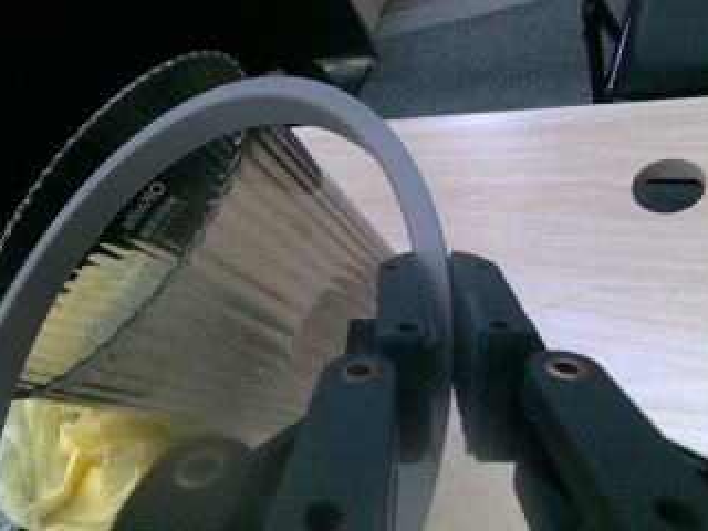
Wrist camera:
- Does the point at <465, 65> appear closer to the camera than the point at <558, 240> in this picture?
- no
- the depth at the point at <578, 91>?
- 1.234 m
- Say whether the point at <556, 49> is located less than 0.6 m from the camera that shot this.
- no
